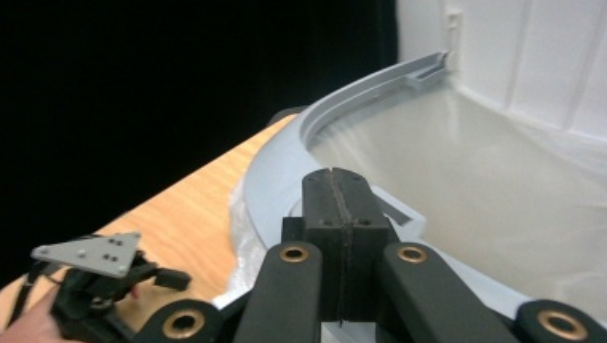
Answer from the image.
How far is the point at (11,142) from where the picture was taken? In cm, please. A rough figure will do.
around 101 centimetres
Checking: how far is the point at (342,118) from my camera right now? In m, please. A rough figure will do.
around 0.21 metres
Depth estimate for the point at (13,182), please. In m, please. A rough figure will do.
around 1.04 metres
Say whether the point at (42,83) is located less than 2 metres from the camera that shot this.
yes
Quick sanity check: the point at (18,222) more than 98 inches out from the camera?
no
